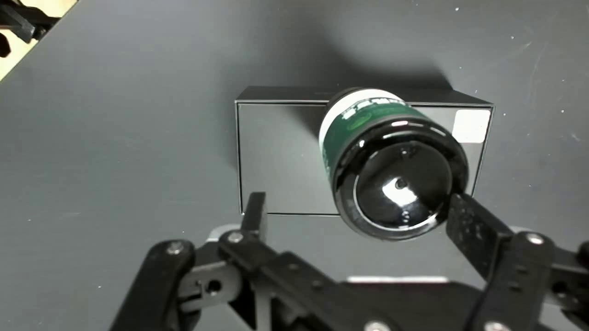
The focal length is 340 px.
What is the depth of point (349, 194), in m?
0.15
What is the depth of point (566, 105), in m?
0.33
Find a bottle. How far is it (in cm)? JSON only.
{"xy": [395, 163], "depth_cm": 14.9}
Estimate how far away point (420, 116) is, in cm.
15.3
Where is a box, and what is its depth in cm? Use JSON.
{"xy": [279, 111], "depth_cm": 25.8}
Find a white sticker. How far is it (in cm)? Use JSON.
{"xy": [471, 120], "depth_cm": 26.0}
